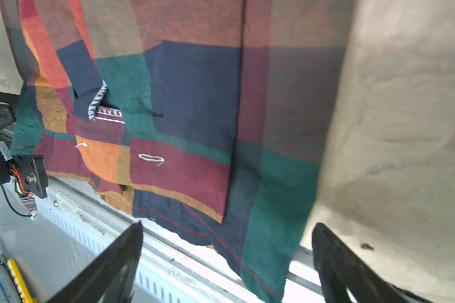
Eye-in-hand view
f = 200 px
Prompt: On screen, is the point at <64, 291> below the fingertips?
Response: Yes.

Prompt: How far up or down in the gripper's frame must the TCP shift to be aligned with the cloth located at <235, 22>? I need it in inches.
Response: Move 3.4 in up.

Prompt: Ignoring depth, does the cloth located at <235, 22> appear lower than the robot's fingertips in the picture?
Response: No.

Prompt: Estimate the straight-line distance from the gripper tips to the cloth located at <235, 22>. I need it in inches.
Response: That's about 3.8 in.

